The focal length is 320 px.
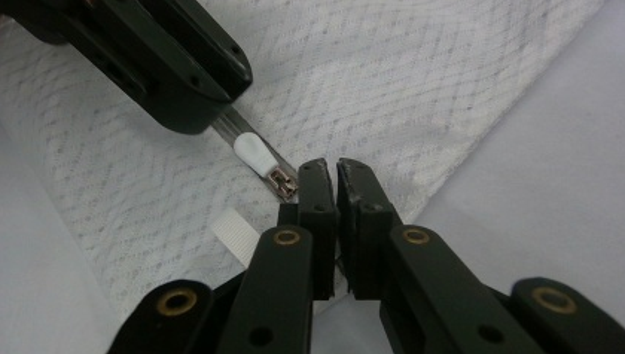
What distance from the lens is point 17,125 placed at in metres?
0.152

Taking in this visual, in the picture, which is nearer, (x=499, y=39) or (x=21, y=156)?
(x=499, y=39)

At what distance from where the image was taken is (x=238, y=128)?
0.131 m

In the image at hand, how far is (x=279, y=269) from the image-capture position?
0.193 ft

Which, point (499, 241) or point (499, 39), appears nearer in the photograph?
point (499, 241)

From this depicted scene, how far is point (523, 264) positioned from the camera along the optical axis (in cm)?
9.8

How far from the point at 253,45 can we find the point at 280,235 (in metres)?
0.108

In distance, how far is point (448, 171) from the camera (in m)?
0.111

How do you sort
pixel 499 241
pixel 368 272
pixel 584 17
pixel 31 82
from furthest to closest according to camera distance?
1. pixel 31 82
2. pixel 584 17
3. pixel 499 241
4. pixel 368 272

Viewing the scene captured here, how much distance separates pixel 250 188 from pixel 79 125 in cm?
8.9

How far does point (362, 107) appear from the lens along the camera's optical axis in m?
0.129

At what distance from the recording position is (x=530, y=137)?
11.1 cm

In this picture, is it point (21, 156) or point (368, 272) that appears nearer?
point (368, 272)

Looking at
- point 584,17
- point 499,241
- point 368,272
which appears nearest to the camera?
point 368,272

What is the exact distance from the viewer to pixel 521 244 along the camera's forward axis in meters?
0.100

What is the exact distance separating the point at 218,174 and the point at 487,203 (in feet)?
0.318

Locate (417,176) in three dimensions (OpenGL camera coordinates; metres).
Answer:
(0.037, 0.000, -0.112)

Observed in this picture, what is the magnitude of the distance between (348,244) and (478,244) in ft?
0.160

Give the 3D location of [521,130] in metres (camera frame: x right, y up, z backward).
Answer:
(0.074, 0.017, -0.113)

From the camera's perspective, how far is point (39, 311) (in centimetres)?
12.4

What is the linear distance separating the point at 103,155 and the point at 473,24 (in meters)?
0.167

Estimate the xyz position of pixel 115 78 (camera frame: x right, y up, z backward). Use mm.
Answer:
(-56, 28, -92)

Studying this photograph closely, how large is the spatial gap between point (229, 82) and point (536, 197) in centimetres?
10.7
